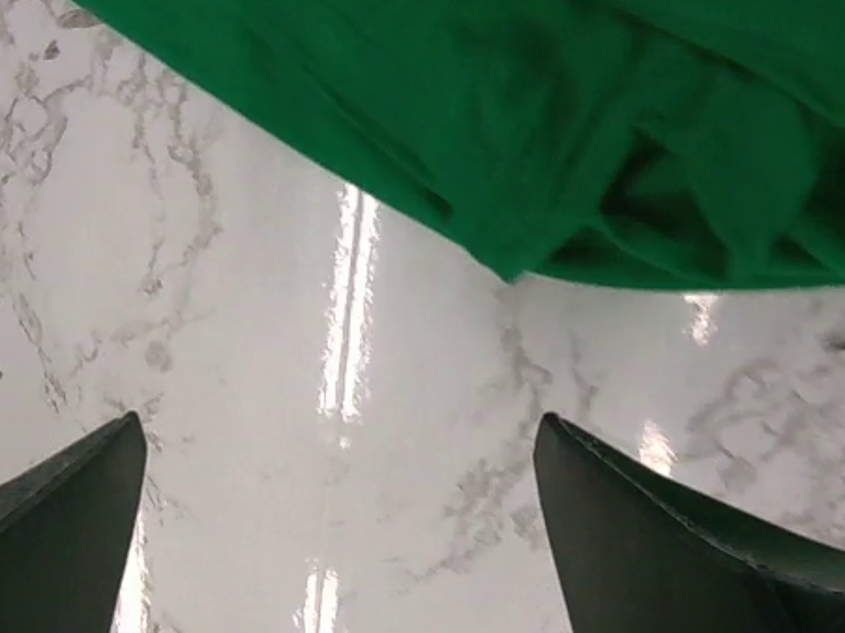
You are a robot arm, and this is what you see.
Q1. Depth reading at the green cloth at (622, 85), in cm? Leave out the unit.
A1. 18.5

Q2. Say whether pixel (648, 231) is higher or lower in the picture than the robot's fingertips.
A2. higher

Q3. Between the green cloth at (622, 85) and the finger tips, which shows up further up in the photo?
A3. the green cloth at (622, 85)

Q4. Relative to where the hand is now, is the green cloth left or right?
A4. right

